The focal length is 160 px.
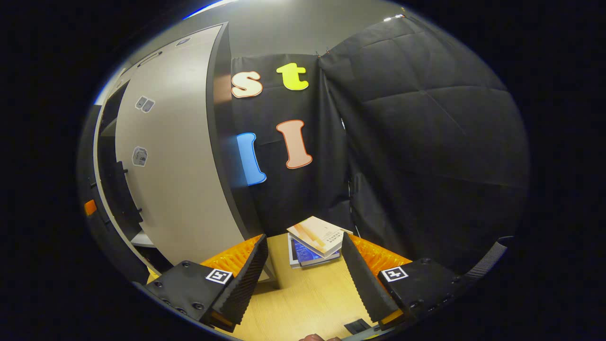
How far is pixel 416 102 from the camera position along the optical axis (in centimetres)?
40.1

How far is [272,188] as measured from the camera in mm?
815

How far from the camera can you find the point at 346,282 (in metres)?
0.40

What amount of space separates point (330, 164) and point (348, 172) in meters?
0.13

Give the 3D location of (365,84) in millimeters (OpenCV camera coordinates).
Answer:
(310, -513, 593)

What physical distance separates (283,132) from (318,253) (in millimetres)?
708

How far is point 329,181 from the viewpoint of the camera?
95.6 centimetres

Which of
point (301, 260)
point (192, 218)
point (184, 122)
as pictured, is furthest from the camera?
point (301, 260)

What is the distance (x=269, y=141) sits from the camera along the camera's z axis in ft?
2.58

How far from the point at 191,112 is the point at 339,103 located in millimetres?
853

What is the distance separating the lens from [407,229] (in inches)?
23.39

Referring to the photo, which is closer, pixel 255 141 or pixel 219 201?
pixel 219 201

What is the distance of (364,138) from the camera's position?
75.1 centimetres

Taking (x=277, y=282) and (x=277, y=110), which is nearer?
(x=277, y=282)

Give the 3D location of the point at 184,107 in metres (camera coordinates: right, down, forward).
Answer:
(-0.230, -0.144, 0.194)

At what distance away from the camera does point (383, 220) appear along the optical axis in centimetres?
77.3

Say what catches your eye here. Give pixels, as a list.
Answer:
- black woven strap (490, 258)

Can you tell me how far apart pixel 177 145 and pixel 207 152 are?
0.07 m
